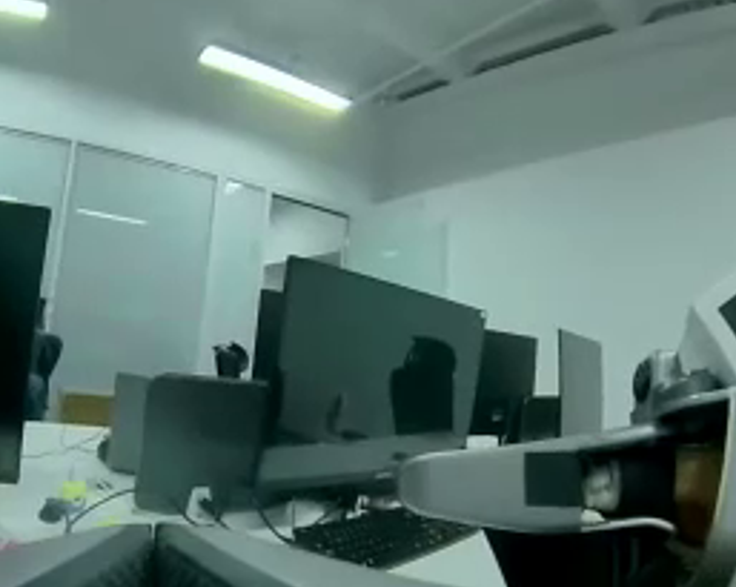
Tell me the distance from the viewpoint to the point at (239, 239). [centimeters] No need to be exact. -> 365 cm
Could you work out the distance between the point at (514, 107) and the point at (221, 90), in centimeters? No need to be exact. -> 254 cm
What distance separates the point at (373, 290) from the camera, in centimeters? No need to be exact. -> 83 cm
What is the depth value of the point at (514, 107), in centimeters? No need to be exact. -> 391 cm
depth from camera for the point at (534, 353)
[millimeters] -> 1950 mm
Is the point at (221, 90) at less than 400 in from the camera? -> yes
